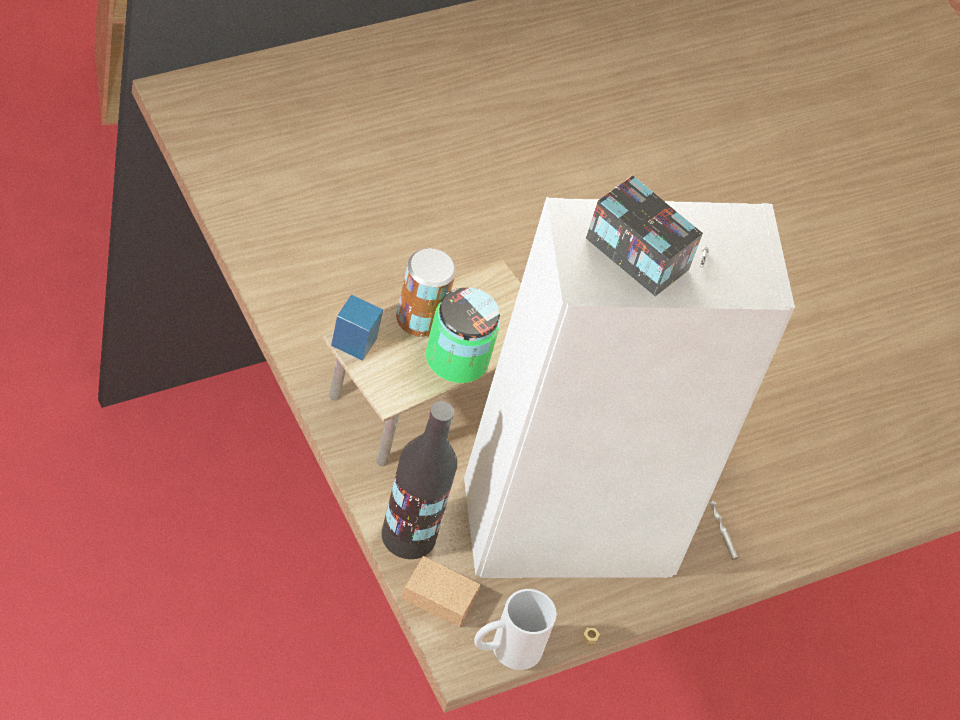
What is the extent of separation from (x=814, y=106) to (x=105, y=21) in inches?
57.35

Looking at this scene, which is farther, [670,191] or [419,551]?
[670,191]

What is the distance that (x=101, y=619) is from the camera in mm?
4211

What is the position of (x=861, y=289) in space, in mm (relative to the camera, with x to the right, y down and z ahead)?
(584, -108, 3767)

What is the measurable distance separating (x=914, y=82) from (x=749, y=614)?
1.02 metres

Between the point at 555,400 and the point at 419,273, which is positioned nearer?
the point at 555,400

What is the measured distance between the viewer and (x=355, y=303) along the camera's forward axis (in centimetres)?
331.7

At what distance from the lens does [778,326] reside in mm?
2937

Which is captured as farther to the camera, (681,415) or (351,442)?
(351,442)

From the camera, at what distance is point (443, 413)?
3.13 metres

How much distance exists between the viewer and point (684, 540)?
3323 millimetres

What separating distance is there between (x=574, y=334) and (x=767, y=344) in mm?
242

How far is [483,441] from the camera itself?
3308 mm

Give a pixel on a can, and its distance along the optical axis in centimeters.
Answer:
(424,290), 330.1 centimeters

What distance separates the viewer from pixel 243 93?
3792 millimetres

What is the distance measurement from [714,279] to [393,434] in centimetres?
63.1

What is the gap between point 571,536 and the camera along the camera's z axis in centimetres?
328.4

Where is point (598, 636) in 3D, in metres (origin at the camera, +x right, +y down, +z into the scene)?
(0.160, 0.372, 3.313)
